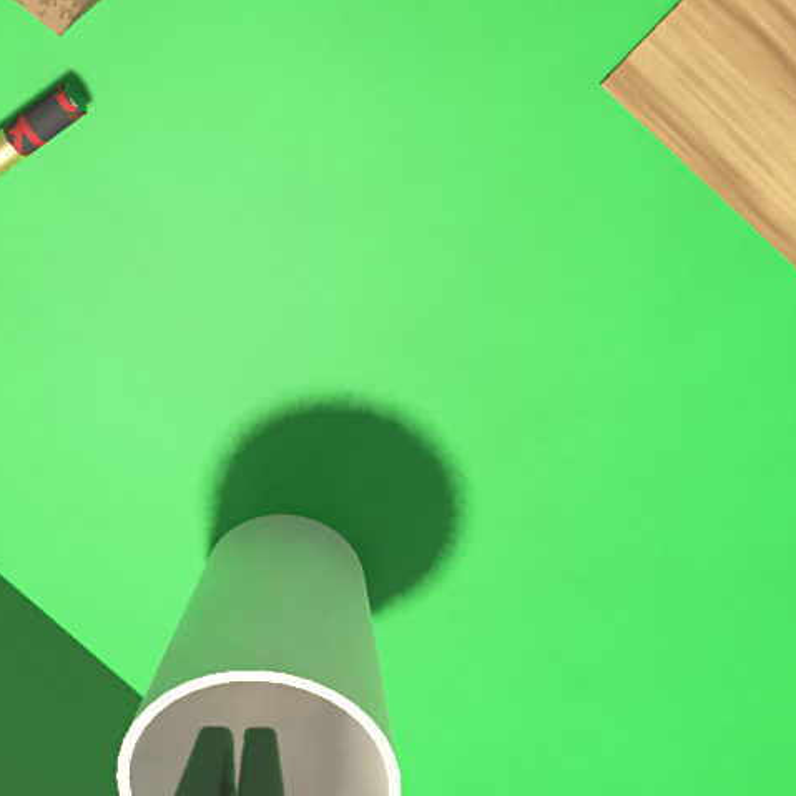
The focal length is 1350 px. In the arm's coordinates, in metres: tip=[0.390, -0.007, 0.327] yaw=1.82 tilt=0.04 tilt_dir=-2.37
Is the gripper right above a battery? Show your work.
Battery: pixel (17, 140)
Where the gripper would land: (342, 90)
Error right in the picture ≈ -0.090 m
Error up in the picture ≈ -0.013 m
Picture right, in the arm's axes = (cos(yaw), sin(yaw)) = (cos(1.82), sin(1.82)) = (-0.247, 0.969)
Picture up, in the arm's axes = (-sin(yaw), cos(yaw)) = (-0.969, -0.247)
Move = error right * picture right + error up * picture up = -0.090 * (-0.247, 0.969) + (-0.013) * (-0.969, -0.247) = (0.035, -0.084) m
Target = tip + move = (0.390, -0.007) + (0.035, -0.084) = (0.425, -0.091) m
Length of the move = sqrt(0.035^2 + (-0.084)^2) = 0.091 m
Lined up (within 0.02 m)? 0.091 >= 0.02, so no
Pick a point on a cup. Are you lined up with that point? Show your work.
Cup: pixel (276, 630)
Where the gripper would land: (342, 90)
Error right in the picture ≈ -0.015 m
Error up in the picture ≈ -0.130 m
Picture right, in the arm's axes = (cos(yaw), sin(yaw)) = (cos(1.82), sin(1.82)) = (-0.247, 0.969)
Picture up, in the arm's axes = (-sin(yaw), cos(yaw)) = (-0.969, -0.247)
Move = error right * picture right + error up * picture up = -0.015 * (-0.247, 0.969) + (-0.130) * (-0.969, -0.247) = (0.130, 0.018) m
Target = tip + move = (0.390, -0.007) + (0.130, 0.018) = (0.520, 0.011) m
Length of the move = sqrt(0.130^2 + 0.018^2) = 0.131 m
Lined up (within 0.02 m)? 0.131 >= 0.02, so no
